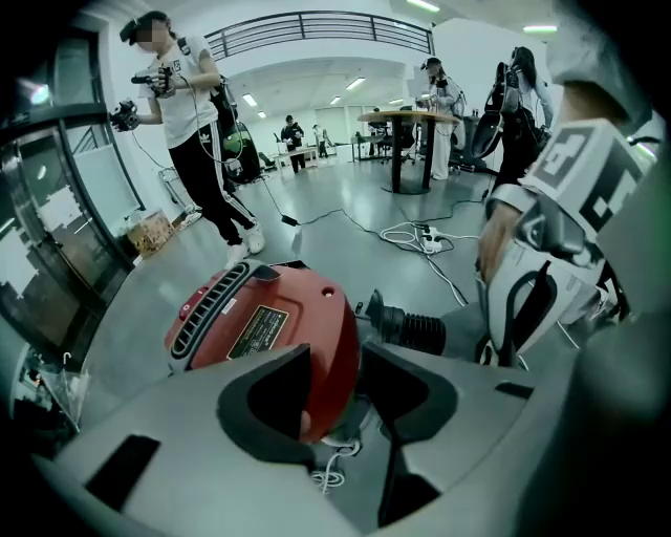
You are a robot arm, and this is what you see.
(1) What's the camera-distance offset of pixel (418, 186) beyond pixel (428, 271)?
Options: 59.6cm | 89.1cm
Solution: 89.1cm
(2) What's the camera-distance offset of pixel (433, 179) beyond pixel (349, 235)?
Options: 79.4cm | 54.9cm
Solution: 79.4cm
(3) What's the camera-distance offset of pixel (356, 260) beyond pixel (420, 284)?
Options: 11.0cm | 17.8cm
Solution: 17.8cm
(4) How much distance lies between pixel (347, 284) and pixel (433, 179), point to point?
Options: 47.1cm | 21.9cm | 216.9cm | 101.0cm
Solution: 216.9cm
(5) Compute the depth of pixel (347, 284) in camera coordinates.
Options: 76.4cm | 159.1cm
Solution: 76.4cm
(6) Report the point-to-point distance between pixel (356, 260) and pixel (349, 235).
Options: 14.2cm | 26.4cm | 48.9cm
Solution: 26.4cm
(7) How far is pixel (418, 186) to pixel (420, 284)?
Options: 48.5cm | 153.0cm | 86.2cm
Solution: 153.0cm
